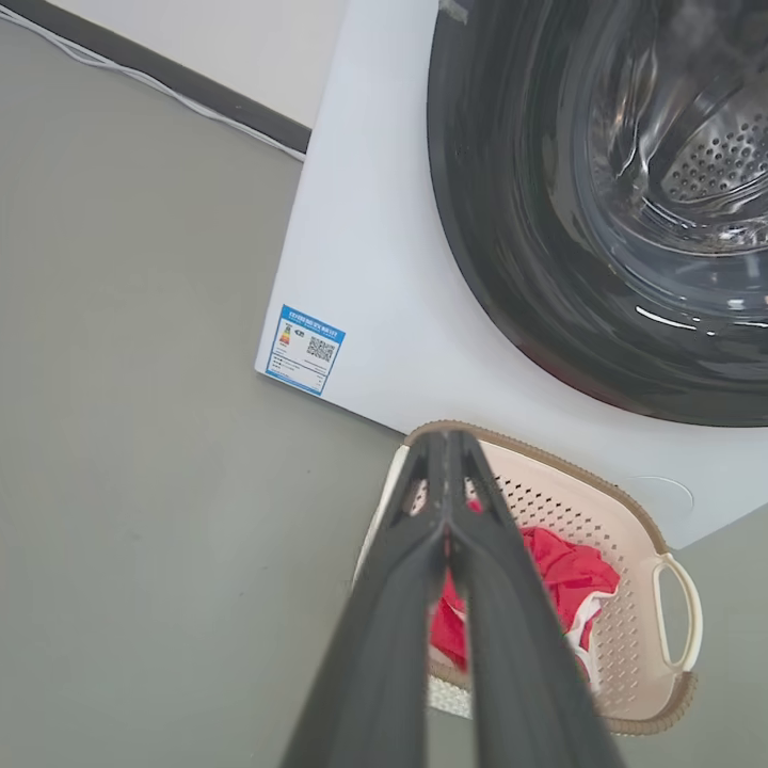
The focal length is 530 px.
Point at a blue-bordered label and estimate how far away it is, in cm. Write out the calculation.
Position in the image: (306, 345)
Edges: (274, 339), (333, 363)
Span in the image = sqrt((333 - 274)^2 + (363 - 339)^2) = 64 px
Physical span ≈ 7.2 cm
Depth = focal length * physical span / span in the image = 530 * 7.2 / 64 = 59.6 cm
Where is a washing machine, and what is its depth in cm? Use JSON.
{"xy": [685, 222], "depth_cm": 46.4}
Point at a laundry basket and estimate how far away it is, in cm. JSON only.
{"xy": [562, 499], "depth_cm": 59.3}
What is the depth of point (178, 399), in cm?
59.5
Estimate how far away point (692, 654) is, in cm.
47.5
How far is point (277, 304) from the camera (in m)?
0.566
